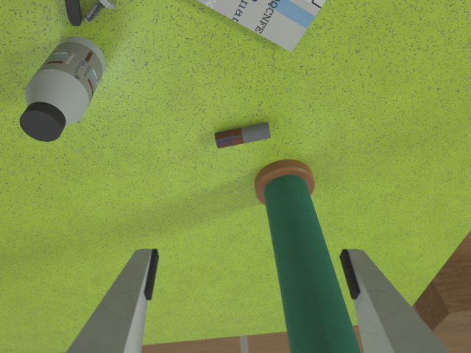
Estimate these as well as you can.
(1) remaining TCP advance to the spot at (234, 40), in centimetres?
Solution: Roughly 28.3 centimetres.
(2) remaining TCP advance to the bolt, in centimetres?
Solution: Roughly 26.2 centimetres.
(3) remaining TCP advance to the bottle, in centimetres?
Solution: Roughly 18.2 centimetres.
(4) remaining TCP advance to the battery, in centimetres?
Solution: Roughly 26.6 centimetres.
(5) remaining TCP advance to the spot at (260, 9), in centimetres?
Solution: Roughly 27.1 centimetres.
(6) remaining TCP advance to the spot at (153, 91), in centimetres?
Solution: Roughly 27.8 centimetres.
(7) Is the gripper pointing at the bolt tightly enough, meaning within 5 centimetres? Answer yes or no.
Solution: no
